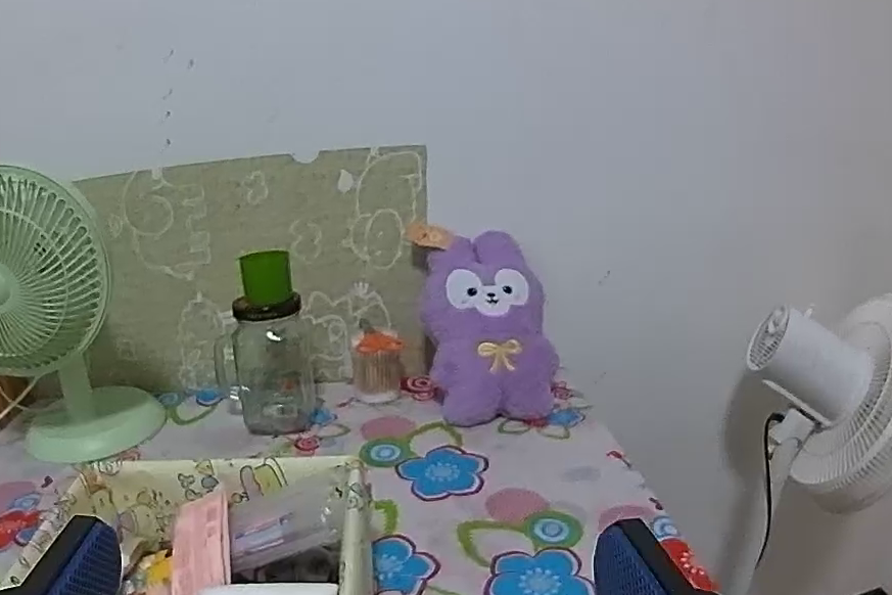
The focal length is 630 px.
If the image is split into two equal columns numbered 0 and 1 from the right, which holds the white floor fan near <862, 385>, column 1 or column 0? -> column 0
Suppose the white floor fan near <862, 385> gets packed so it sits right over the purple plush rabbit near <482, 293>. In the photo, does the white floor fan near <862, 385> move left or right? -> left
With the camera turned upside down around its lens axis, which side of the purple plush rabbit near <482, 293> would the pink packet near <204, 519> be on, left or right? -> right
